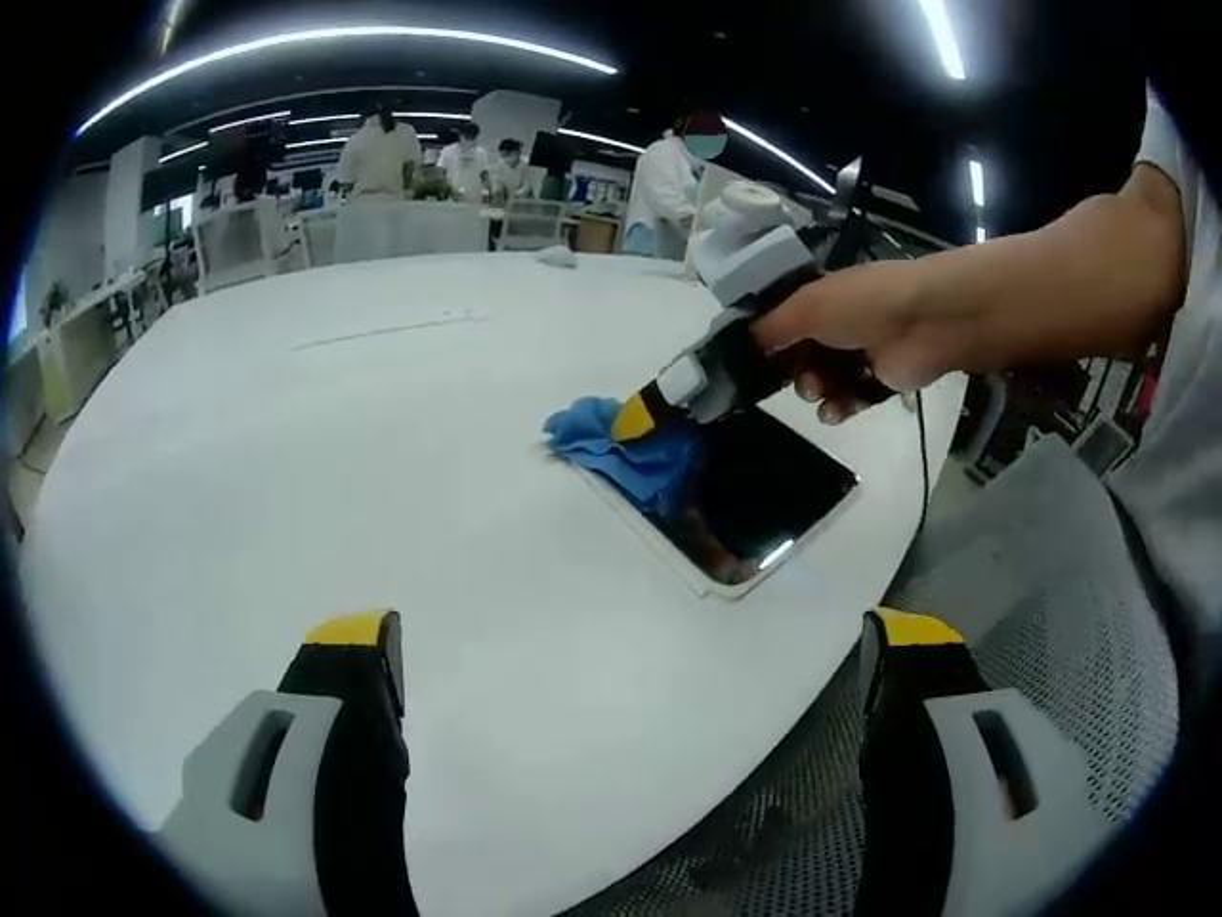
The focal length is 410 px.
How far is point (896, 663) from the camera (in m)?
0.070
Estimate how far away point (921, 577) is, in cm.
25.3
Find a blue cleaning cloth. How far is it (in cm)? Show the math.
Location: (652, 467)
Opposite edges: (547, 422), (687, 479)
Size in the image = sqrt((687 - 547)^2 + (479 - 422)^2) = 151 px
True size ≈ 11.3 cm
Distance = focal length * true size / size in the image = 410 * 11.3 / 151 = 30.7 cm
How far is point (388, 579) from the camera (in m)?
0.192
